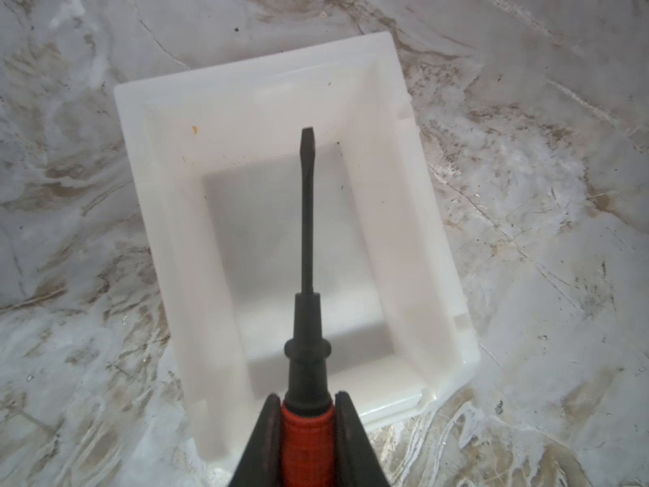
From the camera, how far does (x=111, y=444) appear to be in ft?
0.522

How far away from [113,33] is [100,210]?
115 millimetres

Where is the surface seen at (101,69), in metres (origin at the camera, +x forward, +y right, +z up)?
(0.179, -0.151, 0.110)

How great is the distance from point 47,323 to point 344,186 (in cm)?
21.0

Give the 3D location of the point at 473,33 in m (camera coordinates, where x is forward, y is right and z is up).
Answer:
(0.225, 0.114, 0.151)

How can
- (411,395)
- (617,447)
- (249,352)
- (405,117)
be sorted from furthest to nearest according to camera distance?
1. (617,447)
2. (249,352)
3. (411,395)
4. (405,117)

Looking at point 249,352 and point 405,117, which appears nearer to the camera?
point 405,117

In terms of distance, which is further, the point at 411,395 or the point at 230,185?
the point at 230,185

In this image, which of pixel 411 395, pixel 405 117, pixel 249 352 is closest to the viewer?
pixel 405 117

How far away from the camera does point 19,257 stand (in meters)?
0.161

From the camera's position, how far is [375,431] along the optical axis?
0.186 meters

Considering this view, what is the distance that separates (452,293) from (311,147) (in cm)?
8.1

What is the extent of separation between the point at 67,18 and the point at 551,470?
0.448 metres

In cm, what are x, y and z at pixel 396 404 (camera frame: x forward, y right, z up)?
(14.5, 3.7, -8.0)

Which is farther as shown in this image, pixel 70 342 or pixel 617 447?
pixel 617 447

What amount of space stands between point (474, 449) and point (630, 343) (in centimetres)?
14.5

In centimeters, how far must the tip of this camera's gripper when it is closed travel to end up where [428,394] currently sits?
8.3

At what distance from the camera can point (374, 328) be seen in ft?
0.624

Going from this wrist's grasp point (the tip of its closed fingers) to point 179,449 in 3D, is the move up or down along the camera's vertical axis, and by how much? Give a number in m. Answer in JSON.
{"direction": "down", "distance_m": 0.070}

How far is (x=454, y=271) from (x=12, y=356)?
258 mm

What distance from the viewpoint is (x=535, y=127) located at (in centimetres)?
22.6

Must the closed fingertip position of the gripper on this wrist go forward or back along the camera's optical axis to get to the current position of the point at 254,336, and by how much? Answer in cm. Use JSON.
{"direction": "forward", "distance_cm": 8.5}

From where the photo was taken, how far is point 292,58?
11.9 cm

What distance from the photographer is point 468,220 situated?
210 millimetres

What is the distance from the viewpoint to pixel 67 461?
15.4 centimetres

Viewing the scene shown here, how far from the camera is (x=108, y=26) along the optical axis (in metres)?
0.182

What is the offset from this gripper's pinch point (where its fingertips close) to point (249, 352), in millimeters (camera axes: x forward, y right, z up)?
(83, -43, -13)
